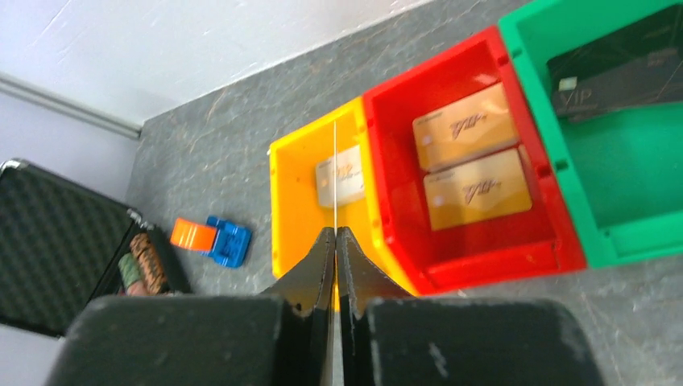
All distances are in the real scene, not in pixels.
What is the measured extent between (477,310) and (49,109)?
0.96 meters

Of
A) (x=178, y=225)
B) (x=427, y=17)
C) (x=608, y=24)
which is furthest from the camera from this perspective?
(x=178, y=225)

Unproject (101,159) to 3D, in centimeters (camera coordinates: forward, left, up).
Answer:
(80.4, 55.5, 8.1)

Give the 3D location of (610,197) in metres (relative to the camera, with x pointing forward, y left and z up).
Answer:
(0.251, -0.197, -0.002)

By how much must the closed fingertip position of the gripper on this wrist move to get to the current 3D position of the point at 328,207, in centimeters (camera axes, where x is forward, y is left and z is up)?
(23.9, 1.2, 0.2)

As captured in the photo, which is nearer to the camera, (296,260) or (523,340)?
(523,340)

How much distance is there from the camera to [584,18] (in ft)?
0.83

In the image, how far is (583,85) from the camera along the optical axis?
0.872 feet

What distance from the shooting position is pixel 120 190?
82.3 cm

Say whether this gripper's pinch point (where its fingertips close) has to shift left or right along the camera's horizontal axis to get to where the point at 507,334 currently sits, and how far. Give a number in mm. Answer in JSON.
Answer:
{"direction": "right", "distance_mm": 16}

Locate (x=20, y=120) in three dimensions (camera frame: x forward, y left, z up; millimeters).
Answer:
(692, 641, 149)

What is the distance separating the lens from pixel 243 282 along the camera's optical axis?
465 mm

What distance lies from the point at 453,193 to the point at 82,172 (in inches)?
32.20

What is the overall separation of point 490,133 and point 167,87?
0.60 meters

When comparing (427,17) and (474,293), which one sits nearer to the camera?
(474,293)

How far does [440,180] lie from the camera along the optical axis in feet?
1.07

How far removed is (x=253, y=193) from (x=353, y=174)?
0.19 meters

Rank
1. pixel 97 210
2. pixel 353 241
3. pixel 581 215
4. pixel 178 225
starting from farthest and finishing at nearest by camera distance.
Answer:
pixel 97 210, pixel 178 225, pixel 581 215, pixel 353 241

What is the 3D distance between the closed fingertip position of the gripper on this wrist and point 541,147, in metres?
0.15

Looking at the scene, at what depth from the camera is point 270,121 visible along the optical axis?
20.49 inches

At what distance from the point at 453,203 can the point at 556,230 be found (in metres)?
0.10

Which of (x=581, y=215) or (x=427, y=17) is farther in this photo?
(x=427, y=17)

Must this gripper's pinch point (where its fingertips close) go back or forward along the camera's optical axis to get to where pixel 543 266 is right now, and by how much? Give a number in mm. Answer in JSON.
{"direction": "forward", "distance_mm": 85}

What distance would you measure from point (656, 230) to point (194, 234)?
17.48 inches

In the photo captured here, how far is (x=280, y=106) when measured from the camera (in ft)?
1.69

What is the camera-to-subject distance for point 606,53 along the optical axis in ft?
0.86

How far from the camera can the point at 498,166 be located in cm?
29.9
